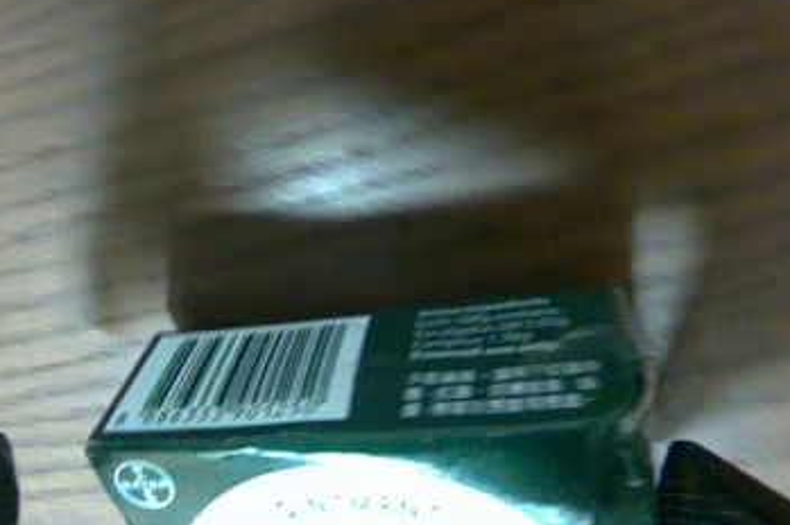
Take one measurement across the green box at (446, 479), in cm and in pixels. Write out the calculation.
True size ~ 6.0 cm
Endpoints: (122, 512), (647, 460)
Apparent size = sqrt((647 - 122)**2 + (512 - 460)**2) = 528 px
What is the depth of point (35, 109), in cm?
9.6
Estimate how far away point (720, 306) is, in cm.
9.0
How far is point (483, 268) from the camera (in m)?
0.094
